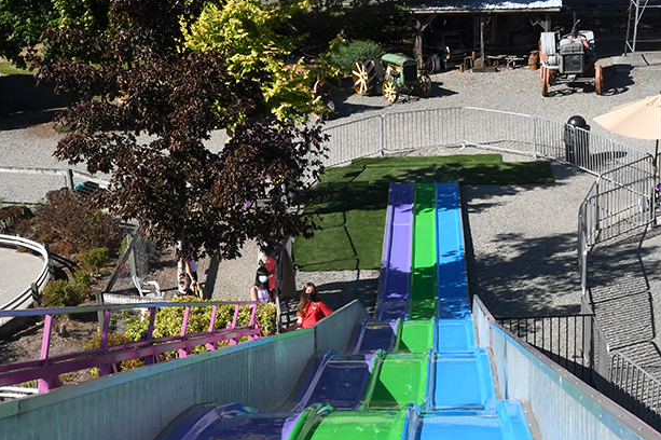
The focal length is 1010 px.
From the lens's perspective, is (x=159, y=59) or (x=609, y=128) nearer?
(x=159, y=59)

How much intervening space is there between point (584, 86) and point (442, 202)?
11393mm

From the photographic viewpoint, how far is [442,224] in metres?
21.9

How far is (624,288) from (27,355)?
33.3ft

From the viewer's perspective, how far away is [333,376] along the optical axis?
474 inches

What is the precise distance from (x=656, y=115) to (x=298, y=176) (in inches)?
367

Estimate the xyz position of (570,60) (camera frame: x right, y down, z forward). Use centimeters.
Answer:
(751, -495, 3202)

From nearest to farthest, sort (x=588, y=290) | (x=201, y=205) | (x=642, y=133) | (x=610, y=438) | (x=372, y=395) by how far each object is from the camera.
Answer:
1. (x=610, y=438)
2. (x=372, y=395)
3. (x=201, y=205)
4. (x=588, y=290)
5. (x=642, y=133)

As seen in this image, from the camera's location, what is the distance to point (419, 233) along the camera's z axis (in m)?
21.7

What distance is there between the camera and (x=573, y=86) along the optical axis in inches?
1275

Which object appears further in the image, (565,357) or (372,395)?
(565,357)

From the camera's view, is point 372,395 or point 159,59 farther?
point 159,59

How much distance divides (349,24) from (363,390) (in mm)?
28093

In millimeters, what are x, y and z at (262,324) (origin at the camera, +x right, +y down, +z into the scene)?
(-1078, 1651, 15916)

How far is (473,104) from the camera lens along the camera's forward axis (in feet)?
103

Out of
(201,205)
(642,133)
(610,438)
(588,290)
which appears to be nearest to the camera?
(610,438)

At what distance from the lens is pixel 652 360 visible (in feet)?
48.3

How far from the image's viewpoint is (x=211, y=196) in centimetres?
1426

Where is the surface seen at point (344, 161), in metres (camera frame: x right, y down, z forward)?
(0.37, -1.58, 27.36)

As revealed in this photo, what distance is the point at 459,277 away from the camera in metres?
18.9

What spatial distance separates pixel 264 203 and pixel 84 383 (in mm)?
10758

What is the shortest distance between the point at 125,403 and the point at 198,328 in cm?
933

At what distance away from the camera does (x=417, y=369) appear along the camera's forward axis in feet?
39.0
